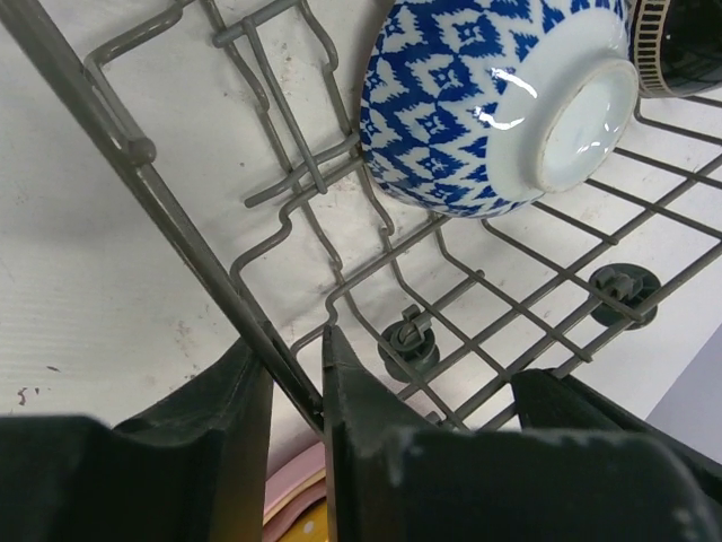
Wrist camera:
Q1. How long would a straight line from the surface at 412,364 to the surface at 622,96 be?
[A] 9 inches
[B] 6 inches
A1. [B] 6 inches

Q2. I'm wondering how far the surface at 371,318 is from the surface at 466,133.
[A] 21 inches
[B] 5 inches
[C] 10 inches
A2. [B] 5 inches

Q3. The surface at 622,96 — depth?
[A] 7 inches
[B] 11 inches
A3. [A] 7 inches

